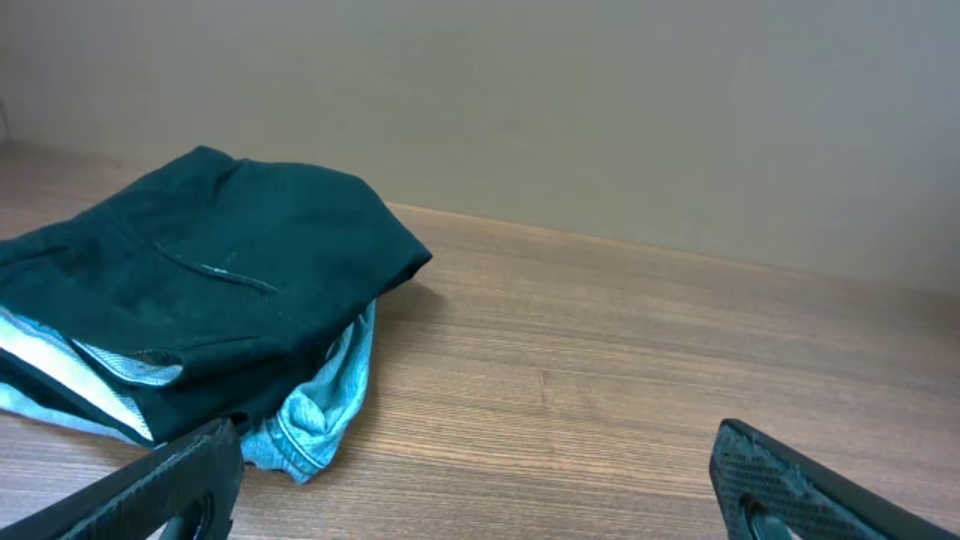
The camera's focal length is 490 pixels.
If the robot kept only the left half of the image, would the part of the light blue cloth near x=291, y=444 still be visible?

yes

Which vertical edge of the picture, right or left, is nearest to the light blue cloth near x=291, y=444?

left

